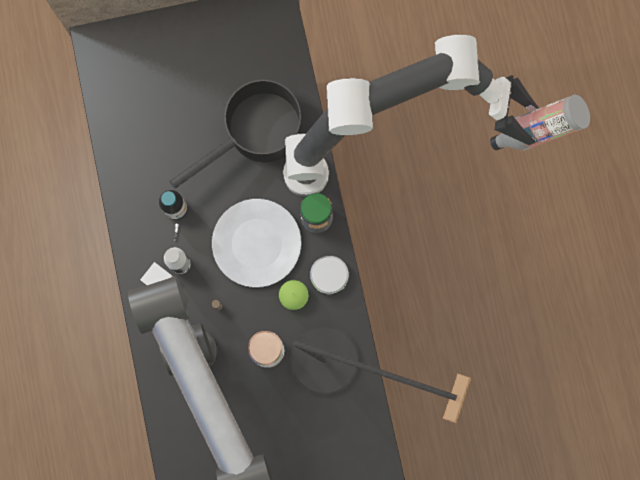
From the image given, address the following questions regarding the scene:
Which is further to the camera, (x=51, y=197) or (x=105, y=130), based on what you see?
(x=51, y=197)

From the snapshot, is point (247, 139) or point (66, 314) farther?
point (66, 314)

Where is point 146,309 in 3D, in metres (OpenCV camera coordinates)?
(-0.329, 0.132, 2.202)

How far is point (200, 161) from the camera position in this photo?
8.356ft

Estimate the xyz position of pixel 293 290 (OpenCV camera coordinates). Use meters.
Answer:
(-0.058, 0.111, 2.553)

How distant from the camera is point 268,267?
2.62m

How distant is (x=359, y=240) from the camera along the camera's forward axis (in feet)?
11.74

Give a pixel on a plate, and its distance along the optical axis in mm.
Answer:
[256,242], 2626 mm

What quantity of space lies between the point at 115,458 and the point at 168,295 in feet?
4.69

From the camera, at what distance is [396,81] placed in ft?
6.89

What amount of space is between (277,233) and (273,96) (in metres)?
0.32

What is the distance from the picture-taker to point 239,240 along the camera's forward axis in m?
2.63

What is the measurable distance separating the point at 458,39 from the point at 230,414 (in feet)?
2.72

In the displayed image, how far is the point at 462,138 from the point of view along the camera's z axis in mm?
3625

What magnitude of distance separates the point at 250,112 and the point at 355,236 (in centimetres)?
98.9

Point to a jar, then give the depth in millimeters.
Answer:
(316,213), 2507 millimeters

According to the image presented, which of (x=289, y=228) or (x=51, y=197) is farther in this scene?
(x=51, y=197)

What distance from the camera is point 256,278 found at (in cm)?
260.4

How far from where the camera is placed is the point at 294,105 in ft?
8.66
